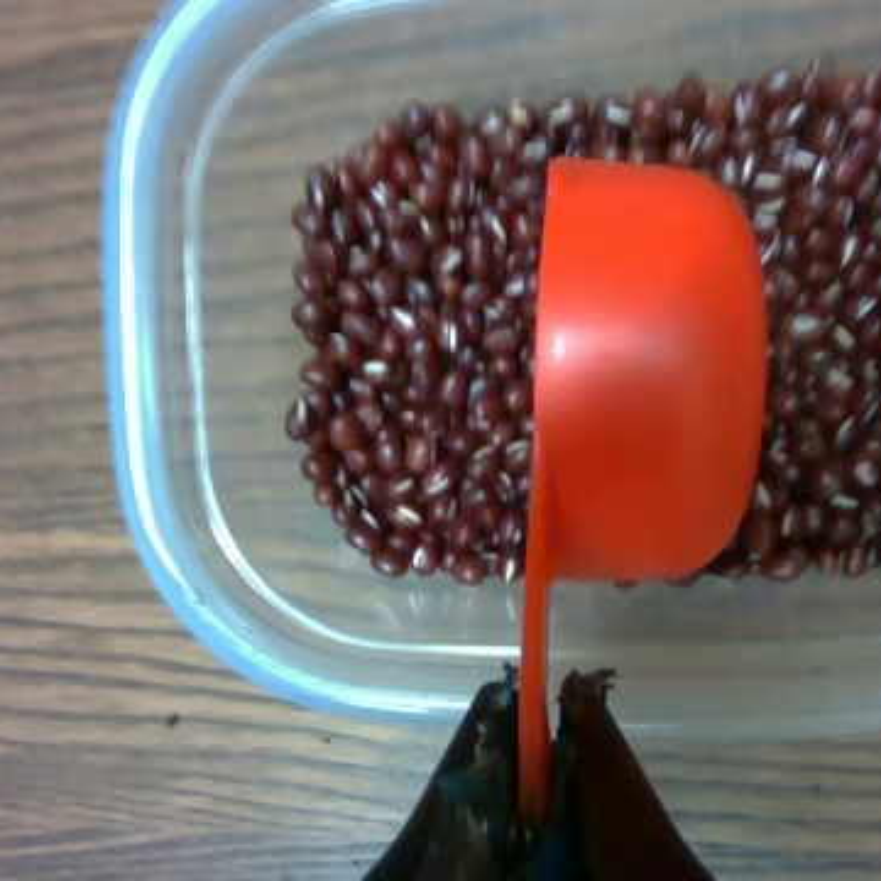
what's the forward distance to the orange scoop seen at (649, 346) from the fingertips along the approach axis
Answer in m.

Along the tool axis, the orange scoop seen at (649, 346) sits beyond the tool tip by 0.017 metres.

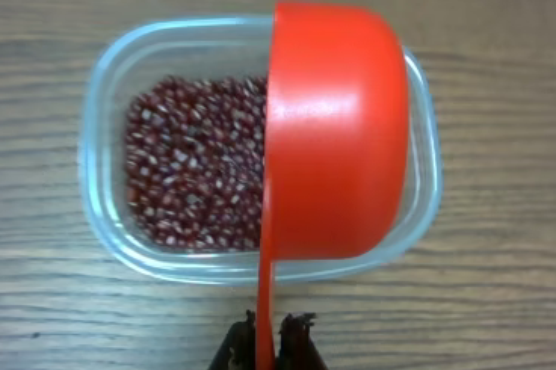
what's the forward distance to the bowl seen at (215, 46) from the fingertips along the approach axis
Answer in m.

Along the tool axis, the bowl seen at (215, 46) sits beyond the tool tip by 0.163 metres.

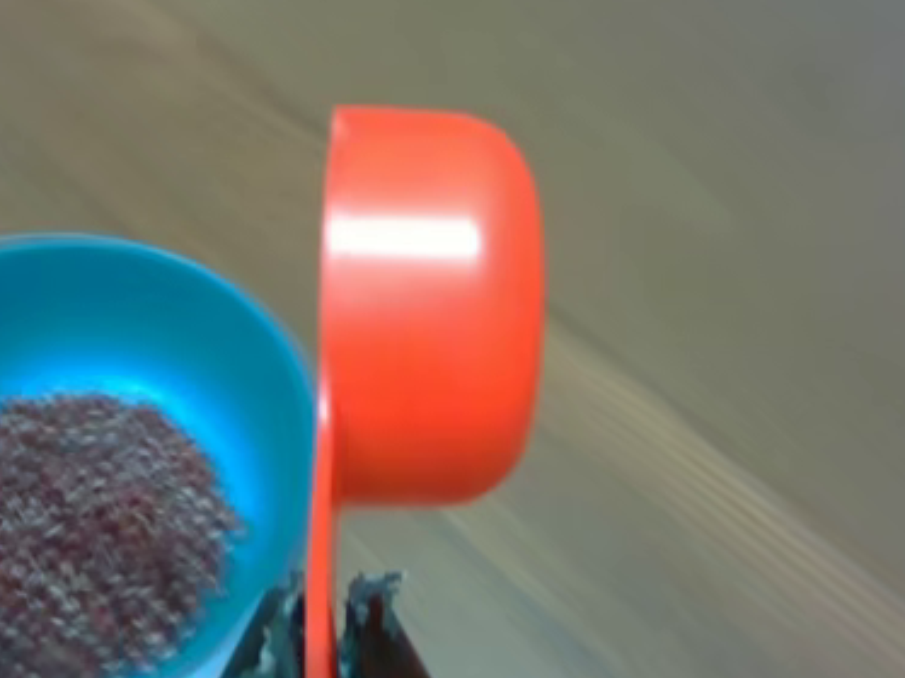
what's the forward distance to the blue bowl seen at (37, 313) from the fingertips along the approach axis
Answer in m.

Along the tool axis, the blue bowl seen at (37, 313) sits beyond the tool tip by 0.205 metres.

